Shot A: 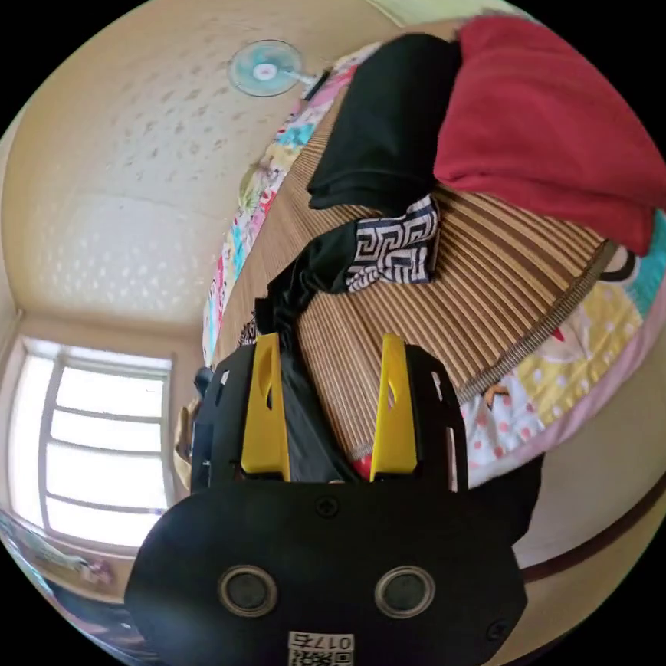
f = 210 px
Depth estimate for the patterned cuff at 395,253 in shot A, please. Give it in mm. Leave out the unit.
263
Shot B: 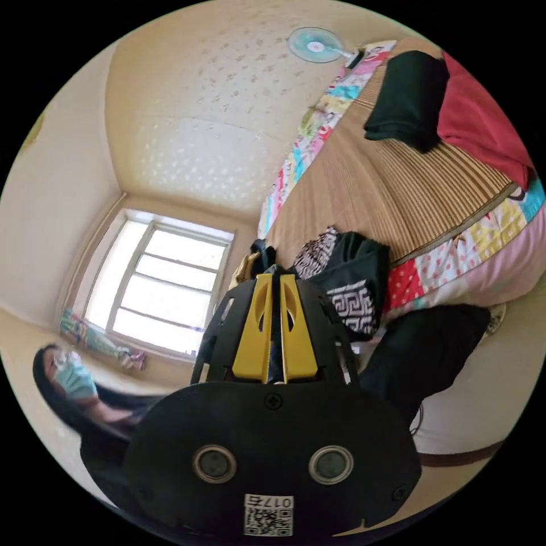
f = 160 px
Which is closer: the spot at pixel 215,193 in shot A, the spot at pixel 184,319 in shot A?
spot at pixel 215,193 in shot A
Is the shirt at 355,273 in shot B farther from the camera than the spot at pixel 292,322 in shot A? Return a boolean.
false
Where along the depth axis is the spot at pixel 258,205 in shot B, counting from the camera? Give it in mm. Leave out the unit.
2244
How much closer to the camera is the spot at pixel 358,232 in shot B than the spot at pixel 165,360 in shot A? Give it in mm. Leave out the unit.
1429
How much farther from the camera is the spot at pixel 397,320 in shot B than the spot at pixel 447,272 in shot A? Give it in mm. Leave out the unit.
64
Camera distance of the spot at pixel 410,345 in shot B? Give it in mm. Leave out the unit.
216
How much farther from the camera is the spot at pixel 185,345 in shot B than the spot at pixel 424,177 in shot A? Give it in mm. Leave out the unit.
1610
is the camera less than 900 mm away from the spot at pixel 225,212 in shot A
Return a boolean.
false
